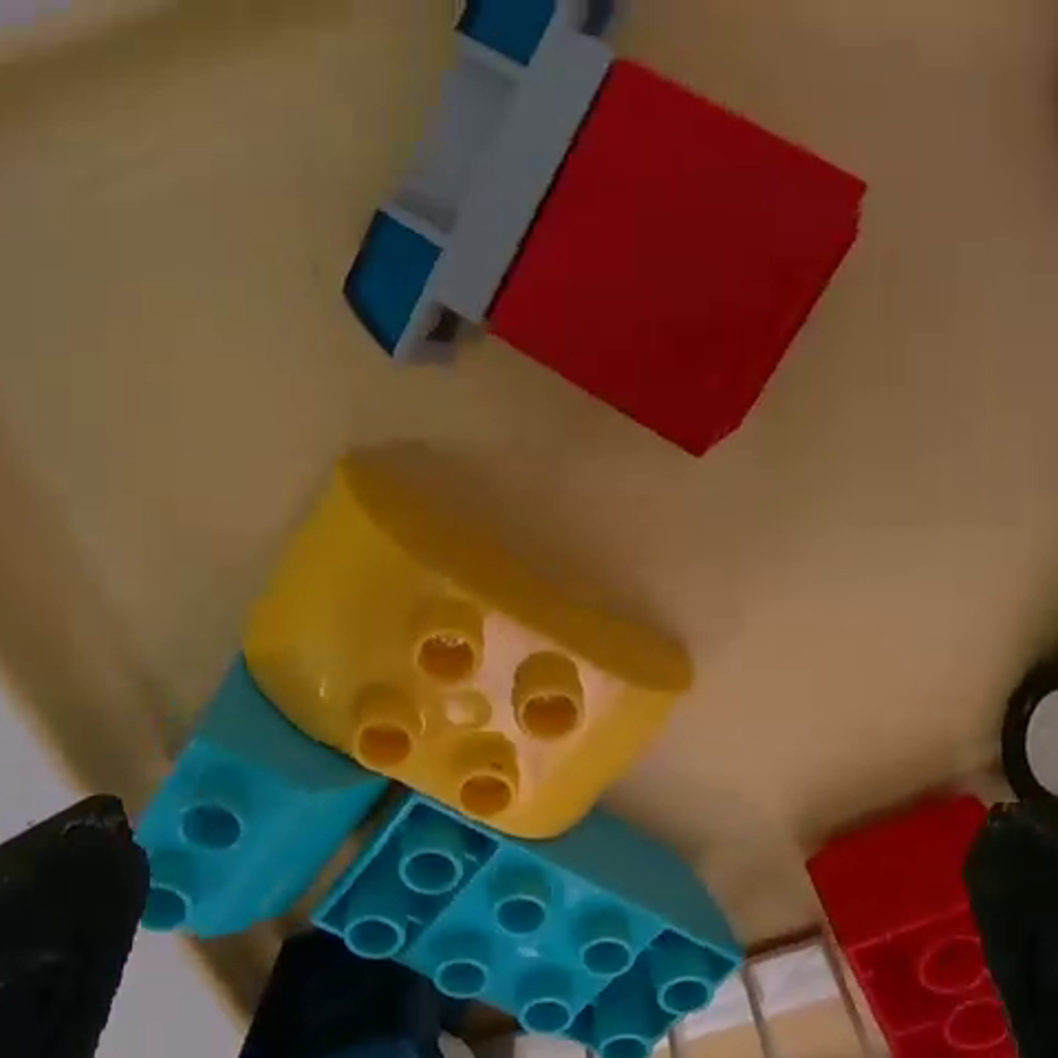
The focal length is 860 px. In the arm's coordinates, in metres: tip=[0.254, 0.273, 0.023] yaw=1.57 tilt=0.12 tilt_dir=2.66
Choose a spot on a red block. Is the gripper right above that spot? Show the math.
Red block: pixel (679, 254)
Spot straight below the gripper: (540, 713)
Offset right in the image ≈ 0.016 m
Offset up in the image ≈ 0.061 m
Image right, in the arm's axes = (cos(yaw), sin(yaw)) = (cos(1.57), sin(1.57)) = (0.001, 1.000)
Image up, in the arm's axes = (-sin(yaw), cos(yaw)) = (-1.000, 0.001)
Move = offset right × image right + offset up × image up = 0.016 × (0.001, 1.000) + 0.061 × (-1.000, 0.001) = (-0.061, 0.016) m
Target = tip + move = (0.254, 0.273) + (-0.061, 0.016) = (0.193, 0.289) m
Distance to move = √((-0.061)² + 0.016²) = 0.063 m
Lined up (within 0.02 m)? 0.063 ≥ 0.02, so no
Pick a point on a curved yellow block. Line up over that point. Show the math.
Curved yellow block: pixel (452, 675)
Spot straight below the gripper: (540, 713)
Offset right in the image ≈ -0.012 m
Offset up in the image ≈ 0.006 m
Image right, in the arm's axes = (cos(yaw), sin(yaw)) = (cos(1.57), sin(1.57)) = (0.001, 1.000)
Image up, in the arm's axes = (-sin(yaw), cos(yaw)) = (-1.000, 0.001)
Move = offset right × image right + offset up × image up = -0.012 × (0.001, 1.000) + 0.006 × (-1.000, 0.001) = (-0.006, -0.012) m
Target = tip + move = (0.254, 0.273) + (-0.006, -0.012) = (0.248, 0.261) m
Distance to move = √((-0.006)² + (-0.012)²) = 0.013 m
Lined up before the move (within 0.02 m)? 0.013 < 0.02, so yes
